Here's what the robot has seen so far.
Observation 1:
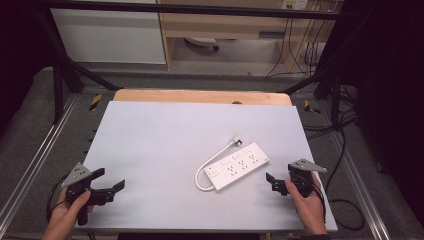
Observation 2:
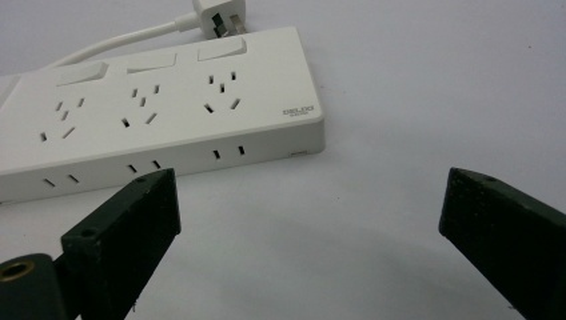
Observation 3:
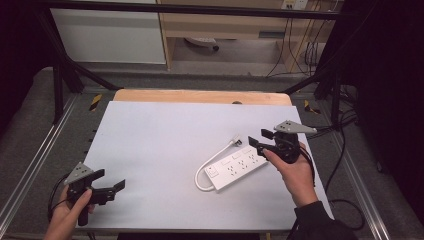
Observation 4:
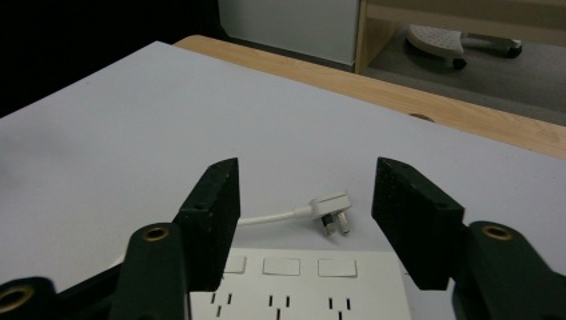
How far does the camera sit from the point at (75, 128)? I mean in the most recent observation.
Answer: ~42.1 centimetres
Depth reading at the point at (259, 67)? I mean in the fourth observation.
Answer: ~54.5 centimetres
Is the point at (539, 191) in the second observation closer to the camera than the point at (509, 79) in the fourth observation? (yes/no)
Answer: Yes
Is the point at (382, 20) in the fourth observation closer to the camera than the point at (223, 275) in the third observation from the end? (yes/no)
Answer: No
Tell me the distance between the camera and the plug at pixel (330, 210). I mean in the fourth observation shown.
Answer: ~25.7 centimetres
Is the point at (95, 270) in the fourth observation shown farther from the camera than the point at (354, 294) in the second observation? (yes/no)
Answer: Yes
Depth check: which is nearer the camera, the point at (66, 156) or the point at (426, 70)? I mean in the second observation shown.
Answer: The point at (66, 156)
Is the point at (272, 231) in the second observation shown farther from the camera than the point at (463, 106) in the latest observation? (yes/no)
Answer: No
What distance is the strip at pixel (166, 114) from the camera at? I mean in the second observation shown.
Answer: ~15.0 centimetres
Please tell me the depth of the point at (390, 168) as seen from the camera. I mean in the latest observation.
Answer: ~9.1 centimetres
